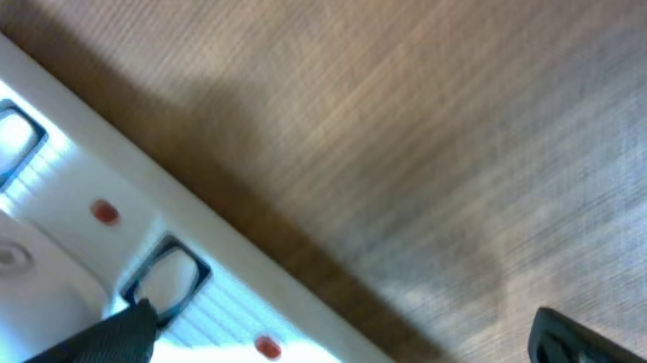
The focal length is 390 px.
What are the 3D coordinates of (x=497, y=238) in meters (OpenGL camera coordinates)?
(0.045, -0.015, -0.098)

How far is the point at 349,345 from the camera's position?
10.3cm

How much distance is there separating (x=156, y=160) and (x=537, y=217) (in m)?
0.105

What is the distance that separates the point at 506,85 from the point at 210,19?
7.5 cm

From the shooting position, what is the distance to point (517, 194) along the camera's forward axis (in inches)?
3.74

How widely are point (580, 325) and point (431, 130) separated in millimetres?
53

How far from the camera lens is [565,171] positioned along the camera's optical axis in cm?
9.1

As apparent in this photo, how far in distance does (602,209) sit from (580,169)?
0.012m

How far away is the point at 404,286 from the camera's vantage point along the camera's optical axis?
10.7cm

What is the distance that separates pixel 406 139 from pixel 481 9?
34 mm

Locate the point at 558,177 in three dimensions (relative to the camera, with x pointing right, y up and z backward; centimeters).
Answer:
(5.7, 0.1, -9.2)

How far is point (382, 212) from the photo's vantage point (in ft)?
0.341

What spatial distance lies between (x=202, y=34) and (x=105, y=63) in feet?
0.102

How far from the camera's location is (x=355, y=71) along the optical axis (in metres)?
0.097

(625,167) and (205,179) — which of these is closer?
(625,167)

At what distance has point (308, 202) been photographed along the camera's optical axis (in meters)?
0.108

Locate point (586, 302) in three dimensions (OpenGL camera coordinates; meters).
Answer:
(0.068, -0.031, -0.097)

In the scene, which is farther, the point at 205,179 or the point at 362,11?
the point at 205,179

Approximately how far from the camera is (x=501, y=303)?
102mm

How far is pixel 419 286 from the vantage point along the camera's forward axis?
106 millimetres
